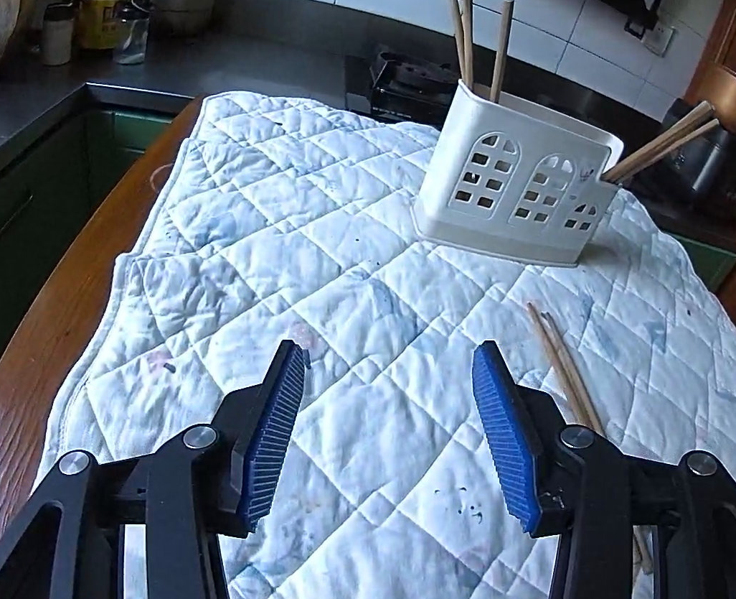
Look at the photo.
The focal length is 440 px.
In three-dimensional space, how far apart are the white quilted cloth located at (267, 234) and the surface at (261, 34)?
About 84.9 cm apart.
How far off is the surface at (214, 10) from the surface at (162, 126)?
About 51.2 cm.
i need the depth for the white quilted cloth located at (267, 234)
Roughly 35.2 cm.
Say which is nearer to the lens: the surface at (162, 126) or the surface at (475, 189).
The surface at (475, 189), it seems.
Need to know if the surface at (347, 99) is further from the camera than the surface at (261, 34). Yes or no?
No.
